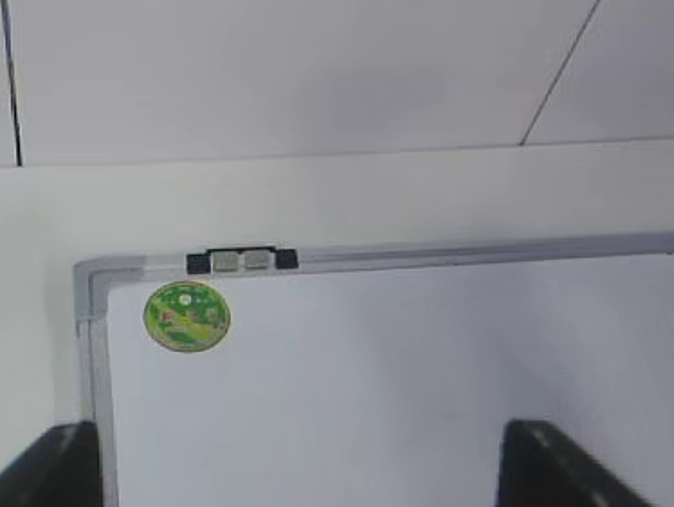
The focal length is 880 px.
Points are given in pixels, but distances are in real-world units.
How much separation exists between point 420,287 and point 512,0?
0.188 metres

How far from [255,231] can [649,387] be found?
0.879 ft

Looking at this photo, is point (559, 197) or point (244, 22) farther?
point (559, 197)

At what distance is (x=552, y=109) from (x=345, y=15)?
0.198 metres

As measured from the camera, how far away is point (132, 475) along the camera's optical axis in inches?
18.35

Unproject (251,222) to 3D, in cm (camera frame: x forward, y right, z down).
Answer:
(58.5, -5.7, -2.0)

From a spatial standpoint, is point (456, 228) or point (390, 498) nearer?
point (390, 498)

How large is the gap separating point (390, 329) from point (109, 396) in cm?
17.6

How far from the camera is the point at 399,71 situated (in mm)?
585

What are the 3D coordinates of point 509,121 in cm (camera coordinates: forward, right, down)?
(65.6, 12.5, -9.6)

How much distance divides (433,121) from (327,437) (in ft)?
0.819

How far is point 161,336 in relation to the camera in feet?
1.705

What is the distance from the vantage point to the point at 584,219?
0.648 meters

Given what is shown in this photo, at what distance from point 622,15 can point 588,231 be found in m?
0.148

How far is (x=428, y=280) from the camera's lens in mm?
584

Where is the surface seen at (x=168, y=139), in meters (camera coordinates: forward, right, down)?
(0.587, -0.113, -0.076)

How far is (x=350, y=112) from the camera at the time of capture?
60.6cm

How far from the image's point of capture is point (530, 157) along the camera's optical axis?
0.674 meters

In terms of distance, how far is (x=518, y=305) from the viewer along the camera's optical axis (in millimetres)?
587

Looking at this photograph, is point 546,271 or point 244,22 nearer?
point 244,22

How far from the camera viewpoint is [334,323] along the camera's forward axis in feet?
1.803
